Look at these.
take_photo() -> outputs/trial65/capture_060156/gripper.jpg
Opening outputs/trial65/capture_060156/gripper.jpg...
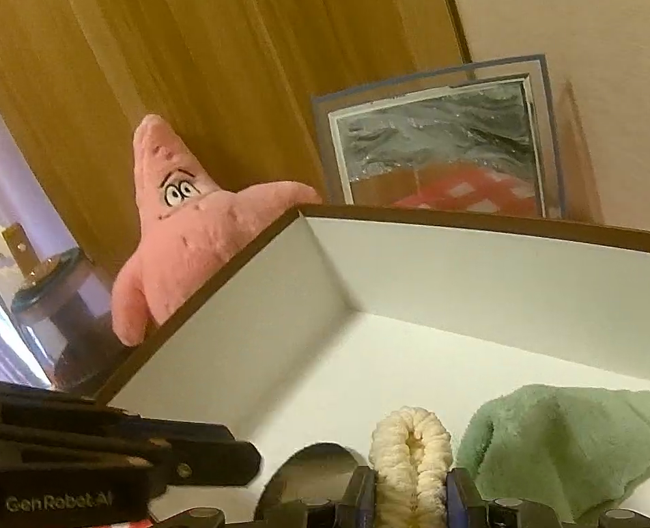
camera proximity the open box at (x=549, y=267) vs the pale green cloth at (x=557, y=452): pale green cloth
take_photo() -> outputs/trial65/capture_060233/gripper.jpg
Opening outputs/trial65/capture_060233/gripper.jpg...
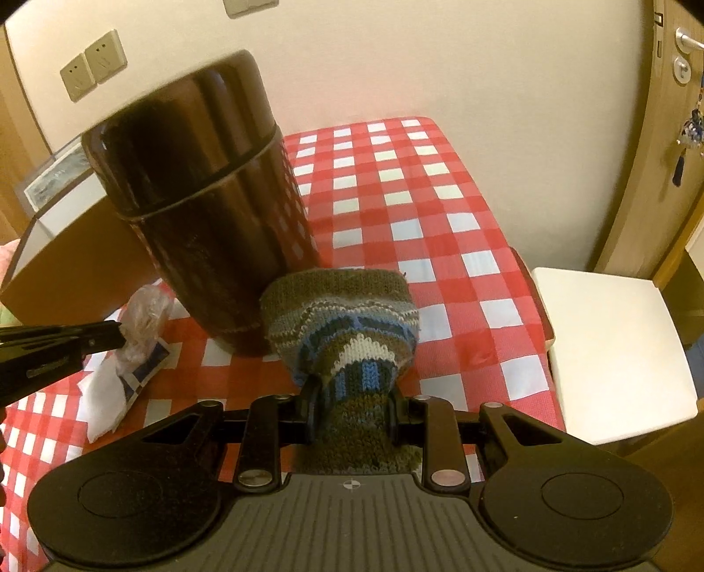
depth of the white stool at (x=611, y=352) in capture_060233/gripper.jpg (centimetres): 49.2
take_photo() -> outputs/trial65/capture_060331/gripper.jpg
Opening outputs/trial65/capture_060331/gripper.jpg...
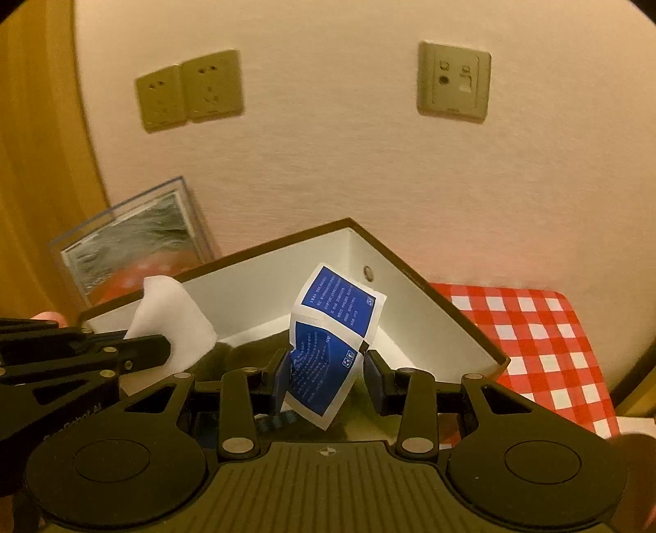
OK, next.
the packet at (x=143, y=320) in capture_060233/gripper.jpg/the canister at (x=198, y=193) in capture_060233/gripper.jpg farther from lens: packet
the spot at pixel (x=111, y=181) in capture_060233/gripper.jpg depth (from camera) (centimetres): 12.7
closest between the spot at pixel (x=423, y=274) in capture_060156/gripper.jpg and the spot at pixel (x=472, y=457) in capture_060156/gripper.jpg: spot at pixel (x=472, y=457) in capture_060156/gripper.jpg
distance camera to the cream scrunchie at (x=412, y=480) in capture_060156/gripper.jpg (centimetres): 12.2
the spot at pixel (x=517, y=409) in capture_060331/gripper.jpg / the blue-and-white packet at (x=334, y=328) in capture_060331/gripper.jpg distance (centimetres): 9.6
